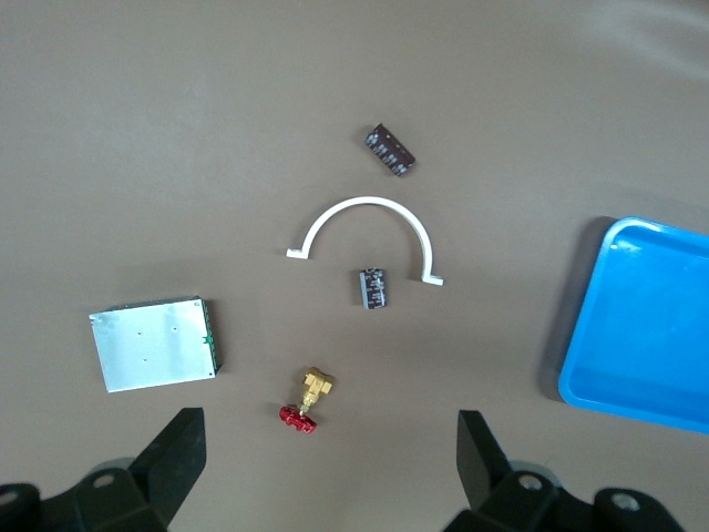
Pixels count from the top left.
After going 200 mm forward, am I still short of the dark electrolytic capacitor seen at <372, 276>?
Yes.
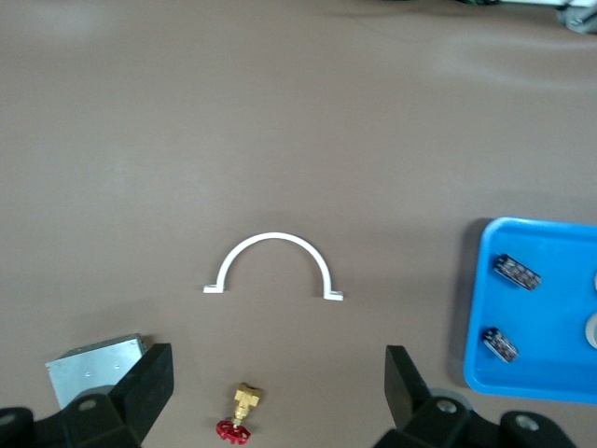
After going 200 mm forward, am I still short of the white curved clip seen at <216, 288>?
Yes.
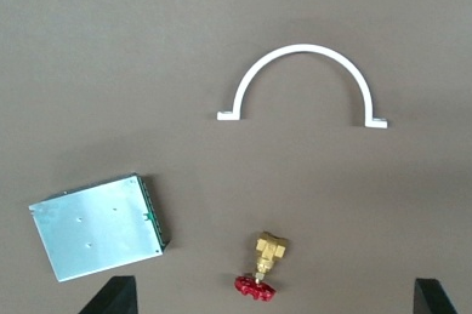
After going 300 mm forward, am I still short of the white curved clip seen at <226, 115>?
Yes.
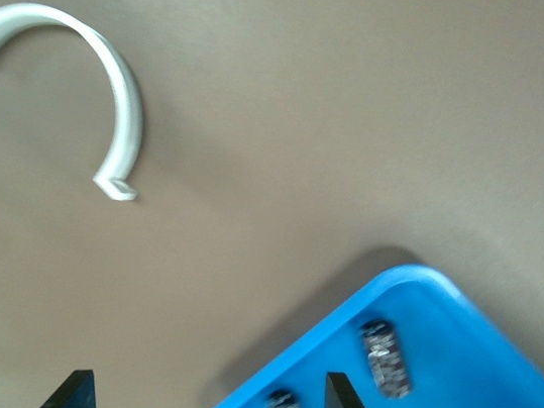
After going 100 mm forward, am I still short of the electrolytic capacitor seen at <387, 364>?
Yes.
